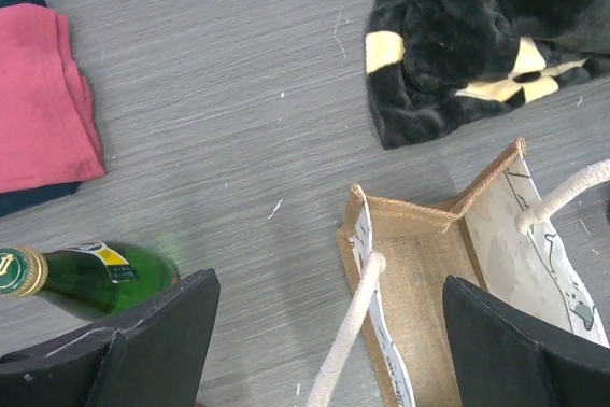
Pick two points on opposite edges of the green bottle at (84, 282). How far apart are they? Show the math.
True size: about 5.3 cm
Edges: (84, 244), (84, 319)
Size in the image = 319 - 244 = 75 px
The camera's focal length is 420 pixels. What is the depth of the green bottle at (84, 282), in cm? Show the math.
Distance from the camera = focal length * true size / size in the image = 420 * 5.3 / 75 = 29.7 cm
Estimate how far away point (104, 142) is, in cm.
43.0
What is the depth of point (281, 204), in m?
0.422
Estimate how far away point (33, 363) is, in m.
0.068
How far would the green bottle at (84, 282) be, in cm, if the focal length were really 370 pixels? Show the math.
Distance from the camera = focal length * true size / size in the image = 370 * 5.3 / 75 = 26.1 cm
